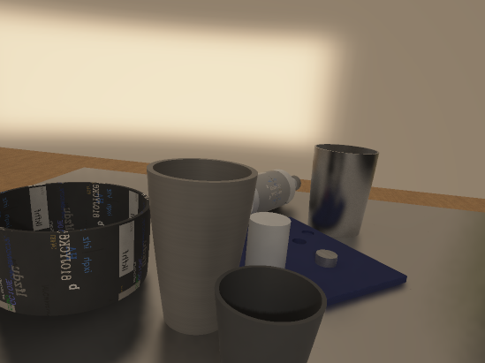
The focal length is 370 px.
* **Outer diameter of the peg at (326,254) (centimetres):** 2.5 centimetres
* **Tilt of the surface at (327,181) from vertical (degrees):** 3°
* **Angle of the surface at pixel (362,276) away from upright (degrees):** 90°
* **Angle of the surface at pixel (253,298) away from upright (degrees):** 8°
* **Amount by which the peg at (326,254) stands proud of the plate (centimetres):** 1.2 centimetres
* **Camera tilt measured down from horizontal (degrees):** 14°
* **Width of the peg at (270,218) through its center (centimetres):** 4.4 centimetres
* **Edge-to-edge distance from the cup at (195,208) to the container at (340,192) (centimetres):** 23.7 centimetres
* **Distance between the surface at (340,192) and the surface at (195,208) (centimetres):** 32.7 centimetres
